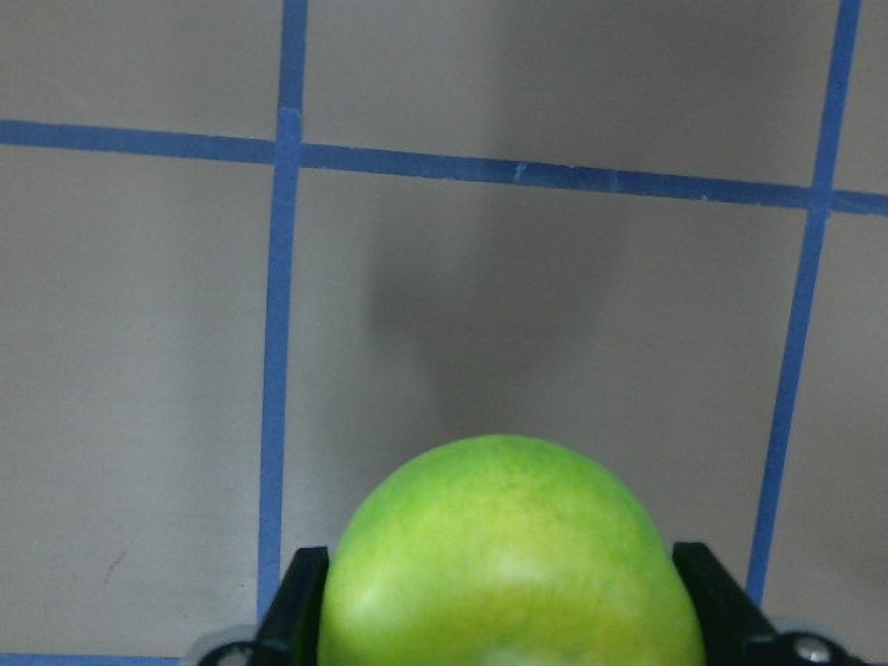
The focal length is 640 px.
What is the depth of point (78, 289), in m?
0.275
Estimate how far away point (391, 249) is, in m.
0.283
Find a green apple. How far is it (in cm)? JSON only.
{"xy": [501, 551], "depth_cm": 12.6}
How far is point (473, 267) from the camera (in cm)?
28.7
